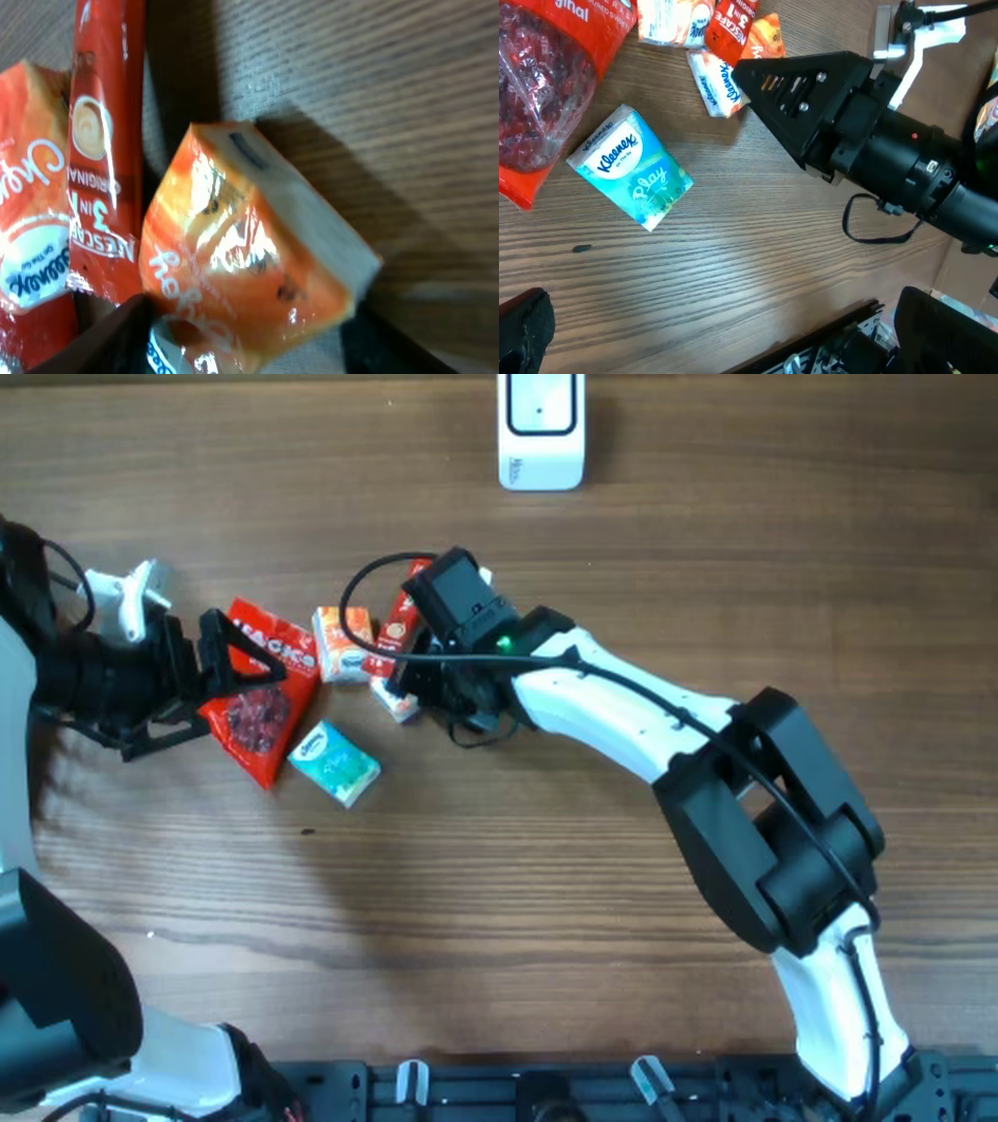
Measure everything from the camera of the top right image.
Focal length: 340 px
Query: Tell me the end-effector-frame translation to the red bag located at (502, 89).
(1) left 0.095 m, then up 0.045 m, then forward 0.079 m
(2) right 0.095 m, then up 0.045 m, then forward 0.079 m
(3) left 0.095 m, then down 0.045 m, then forward 0.079 m
(4) right 0.095 m, then down 0.045 m, then forward 0.079 m
Result: 1
